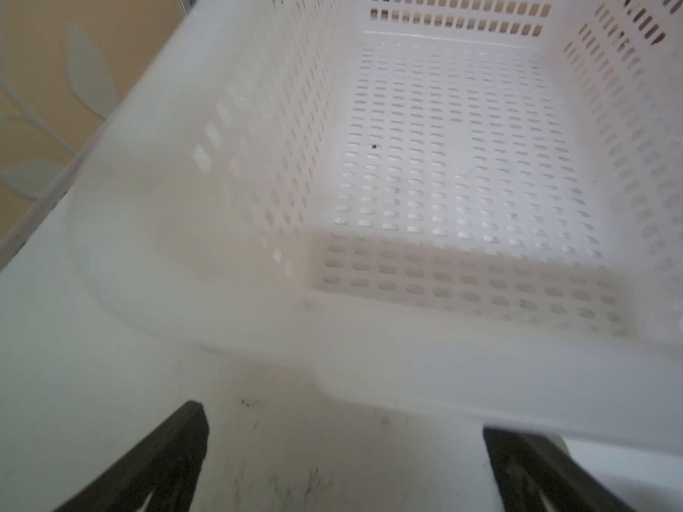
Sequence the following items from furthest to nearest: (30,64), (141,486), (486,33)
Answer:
(486,33)
(30,64)
(141,486)

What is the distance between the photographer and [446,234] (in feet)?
0.59

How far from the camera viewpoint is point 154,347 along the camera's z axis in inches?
6.13

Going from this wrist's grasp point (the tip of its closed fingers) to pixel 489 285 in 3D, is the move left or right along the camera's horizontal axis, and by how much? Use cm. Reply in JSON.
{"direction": "right", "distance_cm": 8.7}

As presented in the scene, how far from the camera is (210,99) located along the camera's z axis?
103 millimetres

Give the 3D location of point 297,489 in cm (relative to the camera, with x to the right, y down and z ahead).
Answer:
(-1.9, 9.7, 12.8)

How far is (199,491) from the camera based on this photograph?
0.13m

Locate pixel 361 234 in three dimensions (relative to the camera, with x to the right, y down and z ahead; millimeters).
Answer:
(13, -13, 182)

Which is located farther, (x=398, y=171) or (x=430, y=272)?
(x=398, y=171)

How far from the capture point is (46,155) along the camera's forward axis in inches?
9.79

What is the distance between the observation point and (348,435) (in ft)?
0.45

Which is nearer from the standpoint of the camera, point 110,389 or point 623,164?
point 110,389

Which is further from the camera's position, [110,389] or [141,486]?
[110,389]

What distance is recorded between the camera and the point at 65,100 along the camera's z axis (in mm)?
255

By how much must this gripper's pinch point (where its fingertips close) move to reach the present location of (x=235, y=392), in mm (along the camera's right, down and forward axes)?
(-54, 14, 51)

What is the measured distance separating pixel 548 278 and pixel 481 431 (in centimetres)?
9.4

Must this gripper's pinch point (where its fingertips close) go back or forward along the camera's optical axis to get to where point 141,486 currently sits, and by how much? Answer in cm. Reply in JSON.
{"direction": "back", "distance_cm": 2.7}

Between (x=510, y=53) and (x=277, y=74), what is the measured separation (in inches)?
10.17

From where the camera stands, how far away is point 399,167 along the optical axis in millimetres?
205

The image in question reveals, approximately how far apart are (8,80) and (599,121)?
1.442 feet

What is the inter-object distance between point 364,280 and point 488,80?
216mm

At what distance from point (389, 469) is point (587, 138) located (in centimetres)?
25.7

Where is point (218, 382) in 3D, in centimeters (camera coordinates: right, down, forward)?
(-6.3, 6.1, 14.8)

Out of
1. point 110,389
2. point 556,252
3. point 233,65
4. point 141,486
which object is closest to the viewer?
point 141,486

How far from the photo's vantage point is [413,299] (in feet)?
0.55

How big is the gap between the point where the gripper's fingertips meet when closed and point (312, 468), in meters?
0.06

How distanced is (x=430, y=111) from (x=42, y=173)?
330 mm
